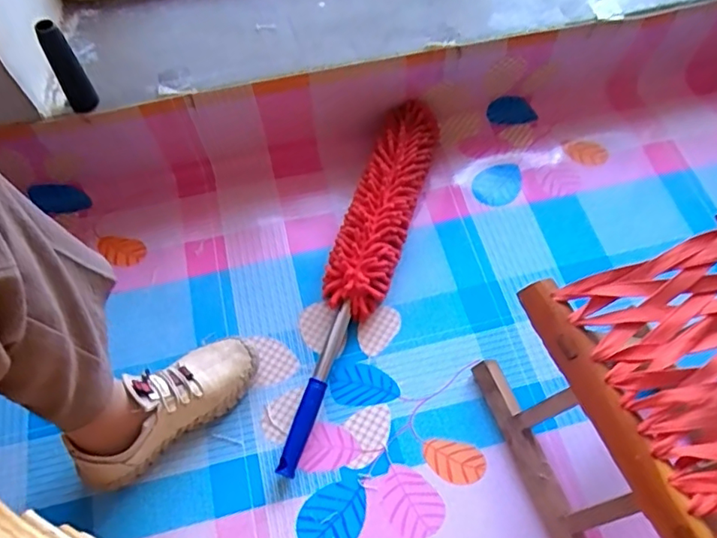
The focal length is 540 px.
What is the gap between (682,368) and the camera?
445 millimetres

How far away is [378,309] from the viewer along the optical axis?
0.739m

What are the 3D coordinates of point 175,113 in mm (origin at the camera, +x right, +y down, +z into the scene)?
(-256, -217, 760)

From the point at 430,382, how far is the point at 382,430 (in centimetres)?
8.7

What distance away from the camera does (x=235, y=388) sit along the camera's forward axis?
2.188 ft

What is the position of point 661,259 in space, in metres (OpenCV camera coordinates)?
(0.272, -0.008, 0.490)

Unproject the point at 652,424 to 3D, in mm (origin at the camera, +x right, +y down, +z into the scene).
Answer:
(228, 121, 424)

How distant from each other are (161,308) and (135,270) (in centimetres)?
8.6

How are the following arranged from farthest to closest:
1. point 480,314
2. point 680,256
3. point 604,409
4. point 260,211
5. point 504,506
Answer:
point 260,211 > point 480,314 > point 504,506 > point 680,256 > point 604,409

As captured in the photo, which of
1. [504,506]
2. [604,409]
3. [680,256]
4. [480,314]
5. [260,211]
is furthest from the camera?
[260,211]

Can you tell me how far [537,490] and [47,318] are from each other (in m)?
0.539

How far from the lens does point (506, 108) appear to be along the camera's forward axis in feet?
2.792

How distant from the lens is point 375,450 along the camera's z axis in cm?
66.2

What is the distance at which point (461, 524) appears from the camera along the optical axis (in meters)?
0.622

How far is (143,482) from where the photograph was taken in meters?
0.647

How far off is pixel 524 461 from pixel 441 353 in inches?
6.39

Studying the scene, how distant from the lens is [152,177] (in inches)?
33.25

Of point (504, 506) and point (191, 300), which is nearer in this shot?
point (504, 506)

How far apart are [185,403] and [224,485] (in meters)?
0.109

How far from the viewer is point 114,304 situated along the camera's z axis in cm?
74.8

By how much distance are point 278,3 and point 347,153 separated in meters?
0.239

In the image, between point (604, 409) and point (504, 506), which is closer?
point (604, 409)

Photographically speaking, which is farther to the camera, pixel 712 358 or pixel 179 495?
pixel 179 495
